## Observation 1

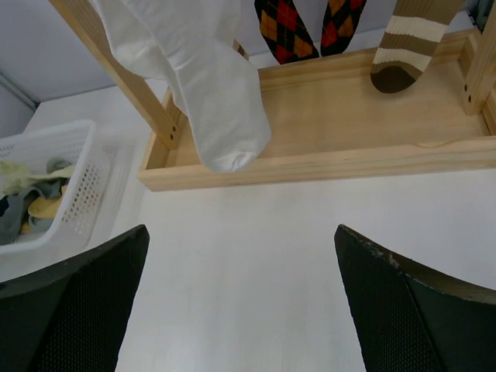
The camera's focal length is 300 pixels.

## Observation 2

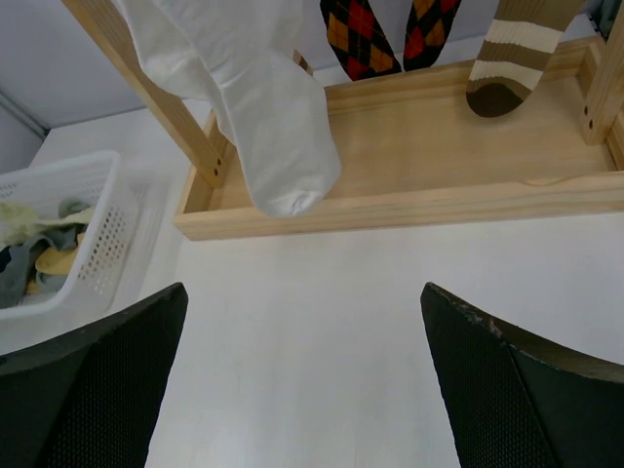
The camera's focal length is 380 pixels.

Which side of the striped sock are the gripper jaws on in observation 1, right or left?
left
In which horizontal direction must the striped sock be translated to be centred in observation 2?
left
